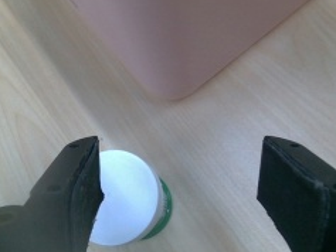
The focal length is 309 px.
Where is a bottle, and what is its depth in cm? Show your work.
Pixel: (126, 197)
Edge pixels: (128, 243), (138, 155)
Apparent span = √((138 − 128)² + (243 − 155)²) = 89 px
Real span ≈ 3.6 cm
Depth = focal length × real span ÷ apparent span = 309 × 3.6 ÷ 89 = 12.5 cm
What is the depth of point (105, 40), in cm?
21.7
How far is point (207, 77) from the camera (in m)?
0.188
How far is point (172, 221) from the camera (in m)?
0.177
